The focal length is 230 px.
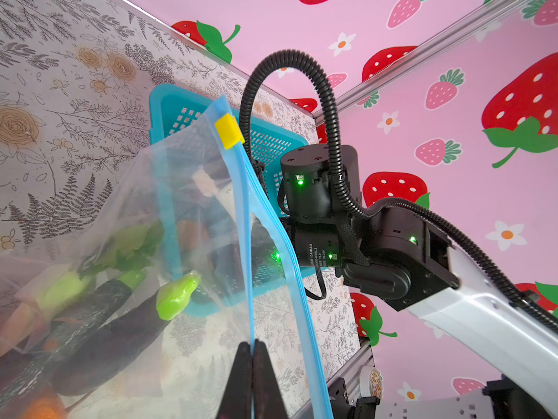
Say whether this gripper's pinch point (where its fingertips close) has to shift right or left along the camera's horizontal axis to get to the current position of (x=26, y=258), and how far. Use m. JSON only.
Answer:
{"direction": "left", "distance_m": 0.254}

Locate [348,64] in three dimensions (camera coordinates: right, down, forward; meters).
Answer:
(0.190, -0.378, 0.702)

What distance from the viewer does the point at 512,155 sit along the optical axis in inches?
23.72

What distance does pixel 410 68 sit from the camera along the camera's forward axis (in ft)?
2.398

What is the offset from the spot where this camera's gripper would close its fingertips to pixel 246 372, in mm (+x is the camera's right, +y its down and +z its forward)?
(1, -6, -19)

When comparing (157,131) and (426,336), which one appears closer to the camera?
(157,131)

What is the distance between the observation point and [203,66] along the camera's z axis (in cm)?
48.6

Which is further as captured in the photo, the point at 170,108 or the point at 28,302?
the point at 170,108

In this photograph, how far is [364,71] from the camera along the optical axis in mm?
745

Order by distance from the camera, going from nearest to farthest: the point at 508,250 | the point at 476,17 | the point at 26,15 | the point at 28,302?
the point at 28,302 → the point at 26,15 → the point at 508,250 → the point at 476,17

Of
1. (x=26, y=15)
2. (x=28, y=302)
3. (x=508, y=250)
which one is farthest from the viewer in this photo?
(x=508, y=250)

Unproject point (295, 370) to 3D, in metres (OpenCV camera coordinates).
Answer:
(0.032, 0.315, 0.483)

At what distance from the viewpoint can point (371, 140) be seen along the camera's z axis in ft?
2.597

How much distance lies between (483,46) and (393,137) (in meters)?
0.249

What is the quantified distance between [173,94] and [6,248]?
0.775 ft

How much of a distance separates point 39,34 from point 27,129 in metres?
0.126

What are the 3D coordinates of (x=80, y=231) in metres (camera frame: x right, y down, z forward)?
(-0.241, 0.025, 0.257)

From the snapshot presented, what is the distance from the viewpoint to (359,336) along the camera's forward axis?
772 millimetres

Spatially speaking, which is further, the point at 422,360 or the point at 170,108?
the point at 422,360

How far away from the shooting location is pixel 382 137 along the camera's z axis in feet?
2.534

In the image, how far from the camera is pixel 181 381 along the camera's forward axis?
304 millimetres

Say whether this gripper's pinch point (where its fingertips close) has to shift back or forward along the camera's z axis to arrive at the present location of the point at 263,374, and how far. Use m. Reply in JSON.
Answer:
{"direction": "back", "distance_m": 0.019}

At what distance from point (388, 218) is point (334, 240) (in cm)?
5.5

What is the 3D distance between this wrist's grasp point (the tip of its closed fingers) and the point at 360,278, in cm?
15.9

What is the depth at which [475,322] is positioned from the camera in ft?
0.718

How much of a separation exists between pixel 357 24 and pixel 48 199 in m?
0.686

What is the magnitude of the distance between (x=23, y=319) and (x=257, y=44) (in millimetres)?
616
